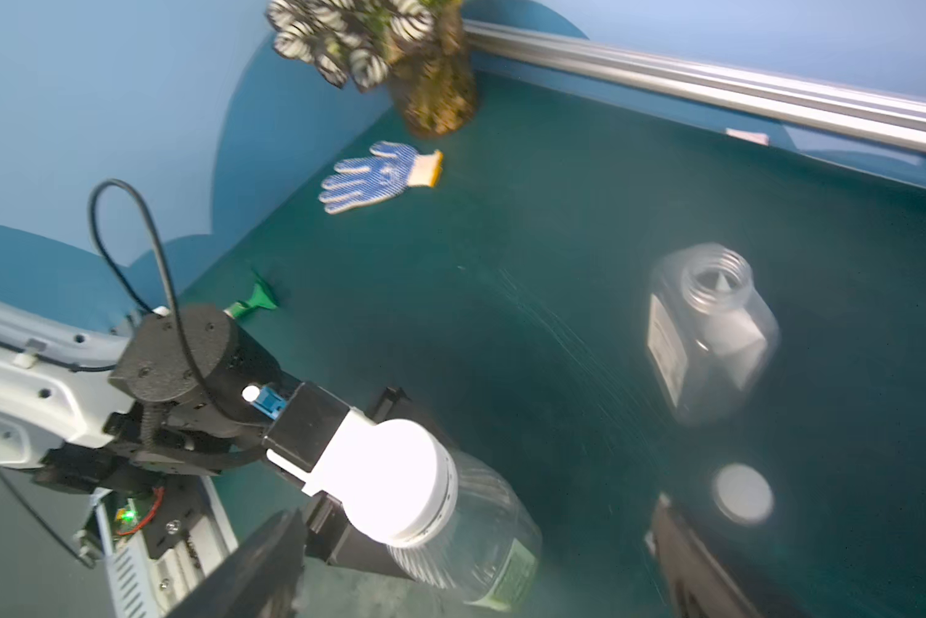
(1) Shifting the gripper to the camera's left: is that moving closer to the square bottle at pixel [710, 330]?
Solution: no
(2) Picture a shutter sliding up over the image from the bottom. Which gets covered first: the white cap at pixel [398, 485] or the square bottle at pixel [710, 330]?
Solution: the white cap
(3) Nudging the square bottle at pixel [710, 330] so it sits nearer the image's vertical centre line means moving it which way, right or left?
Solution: left
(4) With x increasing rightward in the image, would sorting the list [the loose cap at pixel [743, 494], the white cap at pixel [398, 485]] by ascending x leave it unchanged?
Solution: no
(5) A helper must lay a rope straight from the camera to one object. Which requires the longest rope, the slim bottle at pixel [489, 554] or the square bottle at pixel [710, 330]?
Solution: the square bottle
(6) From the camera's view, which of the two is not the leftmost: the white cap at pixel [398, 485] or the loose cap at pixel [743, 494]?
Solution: the loose cap
